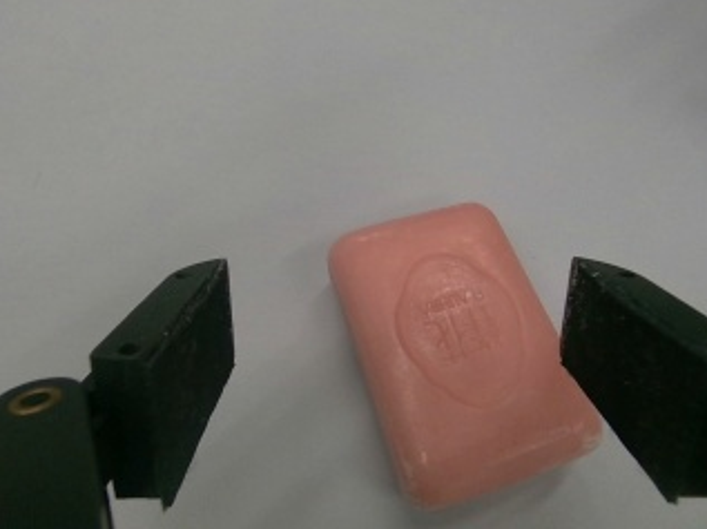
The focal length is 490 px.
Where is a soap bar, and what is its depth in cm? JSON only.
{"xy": [487, 414], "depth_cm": 11.8}
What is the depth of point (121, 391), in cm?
6.5
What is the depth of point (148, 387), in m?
0.07
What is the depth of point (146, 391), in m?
0.07
